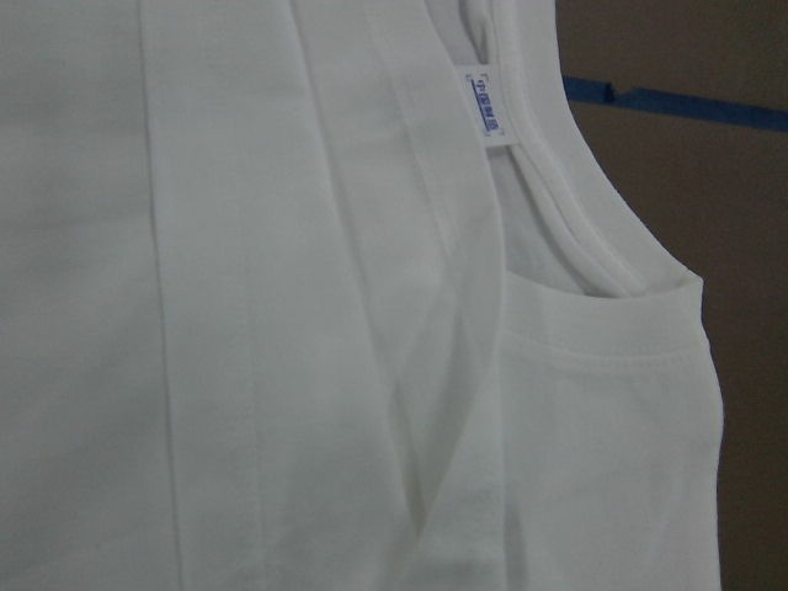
Left or right: which way does the T-shirt at (x=346, y=329) travel to reach the small blue-printed neck label in this shot? Answer: right
Which direction on screen, down or up, brings the small blue-printed neck label to the T-shirt at (x=346, y=329)? Answer: down
